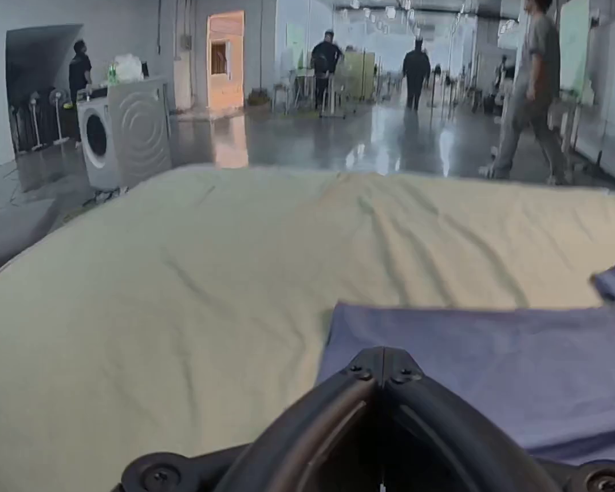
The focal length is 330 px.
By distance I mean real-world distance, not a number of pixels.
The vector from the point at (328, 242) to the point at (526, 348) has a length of 40 cm.
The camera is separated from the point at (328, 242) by 64 cm.
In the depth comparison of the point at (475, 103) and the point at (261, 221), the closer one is the point at (261, 221).
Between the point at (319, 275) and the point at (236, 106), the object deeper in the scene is the point at (236, 106).
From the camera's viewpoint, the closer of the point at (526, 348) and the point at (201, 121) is the point at (526, 348).
